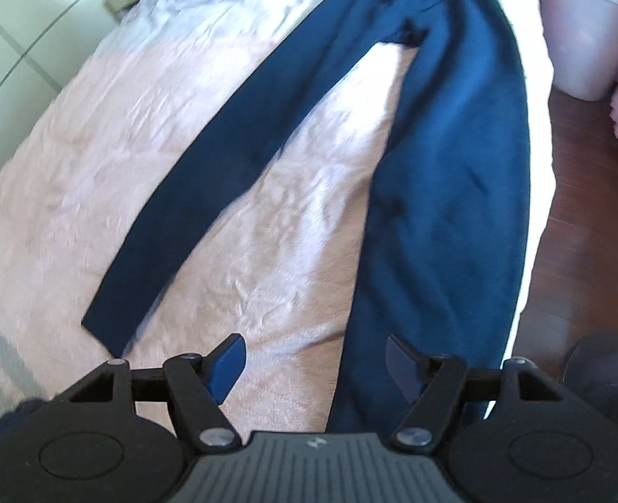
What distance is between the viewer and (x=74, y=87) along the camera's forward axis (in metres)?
0.81

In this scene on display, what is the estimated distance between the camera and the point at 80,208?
530mm

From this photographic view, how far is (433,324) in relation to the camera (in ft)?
0.89

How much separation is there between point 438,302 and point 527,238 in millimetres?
117

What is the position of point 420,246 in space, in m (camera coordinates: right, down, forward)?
(0.102, -0.005, 0.297)

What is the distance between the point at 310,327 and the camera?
31.7 cm

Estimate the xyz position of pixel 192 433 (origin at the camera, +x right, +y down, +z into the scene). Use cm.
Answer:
(-2.5, 3.7, 5.9)

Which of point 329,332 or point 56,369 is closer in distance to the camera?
point 329,332

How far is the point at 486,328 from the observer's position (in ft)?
0.85

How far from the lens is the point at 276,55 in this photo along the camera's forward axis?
1.720 feet

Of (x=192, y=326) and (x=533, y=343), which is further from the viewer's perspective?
(x=533, y=343)

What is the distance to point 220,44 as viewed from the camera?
2.029 feet

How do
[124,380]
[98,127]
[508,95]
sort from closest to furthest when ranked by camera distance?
[124,380], [508,95], [98,127]

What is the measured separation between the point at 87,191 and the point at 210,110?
0.29 metres

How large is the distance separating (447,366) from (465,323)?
0.20m

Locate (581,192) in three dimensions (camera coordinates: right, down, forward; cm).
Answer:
(87.6, -19.9, 80.9)

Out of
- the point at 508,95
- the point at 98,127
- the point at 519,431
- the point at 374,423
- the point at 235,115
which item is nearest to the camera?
the point at 519,431

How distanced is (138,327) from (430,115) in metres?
0.45

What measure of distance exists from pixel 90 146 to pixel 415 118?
2.173 ft

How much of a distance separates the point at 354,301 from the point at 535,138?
30.3cm

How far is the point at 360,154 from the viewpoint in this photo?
15.17 inches

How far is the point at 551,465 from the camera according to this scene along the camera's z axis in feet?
0.13
